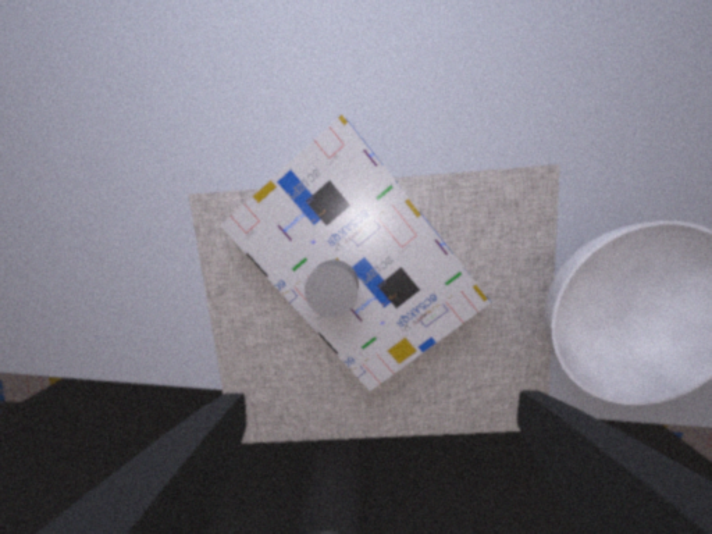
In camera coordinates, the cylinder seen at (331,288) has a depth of 29 cm.
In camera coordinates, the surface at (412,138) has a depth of 32 cm.
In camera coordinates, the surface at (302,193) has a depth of 30 cm.
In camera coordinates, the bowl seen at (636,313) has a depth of 35 cm.
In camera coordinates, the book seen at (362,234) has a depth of 31 cm.
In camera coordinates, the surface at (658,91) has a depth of 31 cm.
